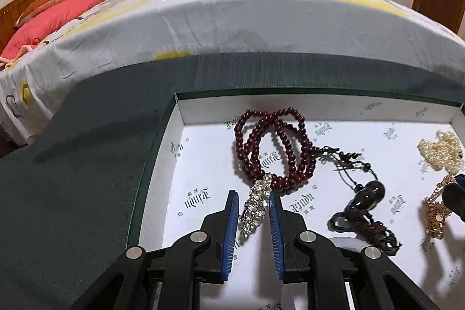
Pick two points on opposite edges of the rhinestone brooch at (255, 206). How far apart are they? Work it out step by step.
True size ≈ 4.4 cm
Edges: (245, 238), (267, 173)
Size in the image = √((267 − 245)² + (238 − 173)²) = 69 px
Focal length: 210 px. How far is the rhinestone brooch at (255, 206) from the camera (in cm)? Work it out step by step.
Distance from the camera = focal length × true size / size in the image = 210 × 4.4 / 69 = 13.4 cm
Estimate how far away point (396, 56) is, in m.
0.29
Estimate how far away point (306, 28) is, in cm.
28.8
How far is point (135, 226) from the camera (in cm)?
9.6
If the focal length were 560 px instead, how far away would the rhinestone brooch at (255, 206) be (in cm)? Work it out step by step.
Distance from the camera = focal length × true size / size in the image = 560 × 4.4 / 69 = 35.7 cm
